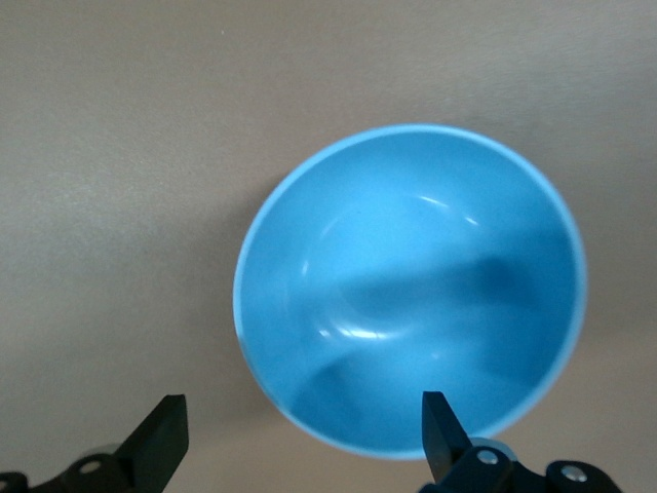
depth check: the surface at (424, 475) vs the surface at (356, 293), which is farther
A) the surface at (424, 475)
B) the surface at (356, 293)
A) the surface at (424, 475)
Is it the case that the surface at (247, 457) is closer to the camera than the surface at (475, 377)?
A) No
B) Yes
A) No
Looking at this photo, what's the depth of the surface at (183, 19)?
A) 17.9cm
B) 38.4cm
A) 17.9cm
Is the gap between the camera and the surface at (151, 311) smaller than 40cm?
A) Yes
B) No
A) Yes
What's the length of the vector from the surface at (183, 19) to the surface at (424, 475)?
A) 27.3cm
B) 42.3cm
A) 27.3cm
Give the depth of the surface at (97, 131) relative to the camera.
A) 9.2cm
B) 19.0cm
B) 19.0cm
